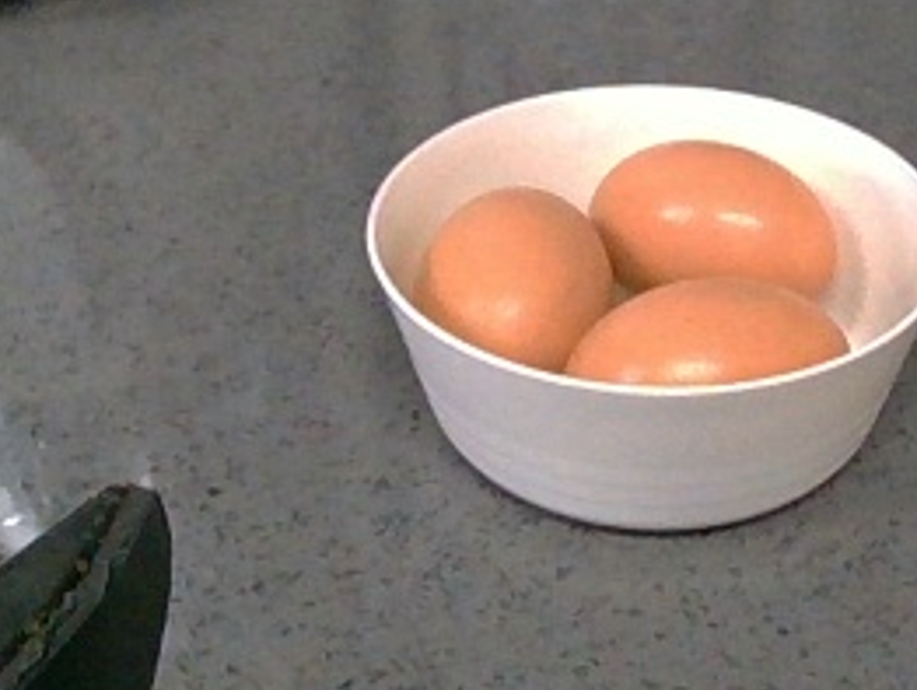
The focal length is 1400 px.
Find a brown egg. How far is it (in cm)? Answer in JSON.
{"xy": [691, 327], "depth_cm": 25.8}
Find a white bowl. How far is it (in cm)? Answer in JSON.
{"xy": [631, 457], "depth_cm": 25.1}
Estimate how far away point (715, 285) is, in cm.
27.3
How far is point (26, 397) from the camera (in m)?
0.31
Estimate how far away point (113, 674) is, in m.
0.09
